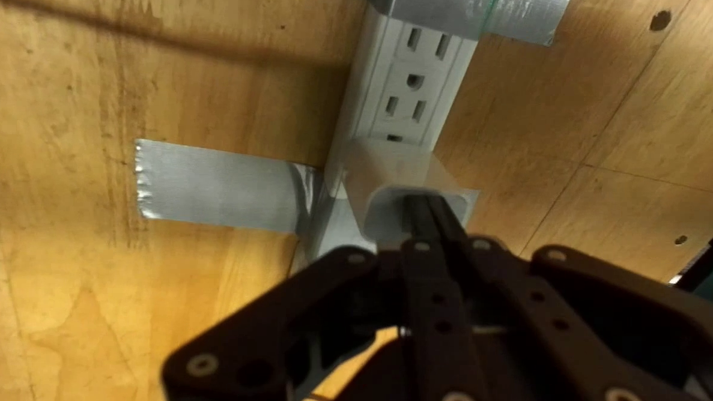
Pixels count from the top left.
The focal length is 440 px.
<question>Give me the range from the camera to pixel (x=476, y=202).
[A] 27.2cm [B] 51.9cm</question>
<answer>A</answer>
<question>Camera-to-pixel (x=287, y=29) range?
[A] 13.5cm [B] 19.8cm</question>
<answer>B</answer>
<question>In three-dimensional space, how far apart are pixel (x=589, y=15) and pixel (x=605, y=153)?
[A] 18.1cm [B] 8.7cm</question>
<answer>B</answer>
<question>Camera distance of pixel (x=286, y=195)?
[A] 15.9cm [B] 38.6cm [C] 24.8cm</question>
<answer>C</answer>
